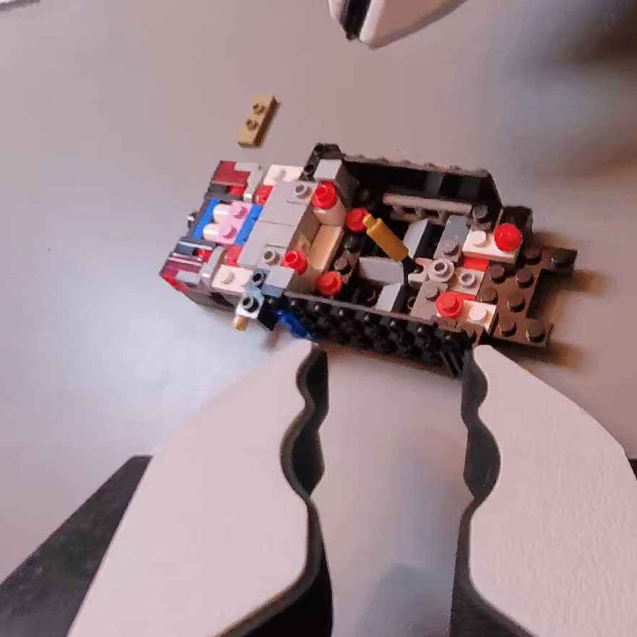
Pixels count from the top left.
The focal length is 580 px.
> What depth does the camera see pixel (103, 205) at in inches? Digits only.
10.6
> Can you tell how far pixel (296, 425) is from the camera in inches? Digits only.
3.9
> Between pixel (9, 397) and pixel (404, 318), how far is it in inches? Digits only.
6.4
